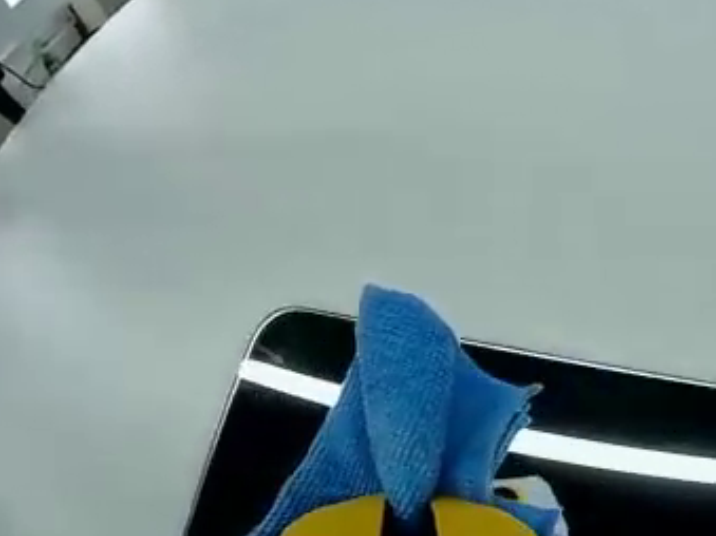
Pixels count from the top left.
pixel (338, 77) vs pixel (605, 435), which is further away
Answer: pixel (338, 77)
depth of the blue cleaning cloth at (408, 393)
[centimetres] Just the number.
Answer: 11.1
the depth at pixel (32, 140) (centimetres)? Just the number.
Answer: 43.1
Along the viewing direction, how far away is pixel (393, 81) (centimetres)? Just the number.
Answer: 24.1
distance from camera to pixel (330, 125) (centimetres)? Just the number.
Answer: 23.5
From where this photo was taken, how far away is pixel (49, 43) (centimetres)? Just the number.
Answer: 319.2
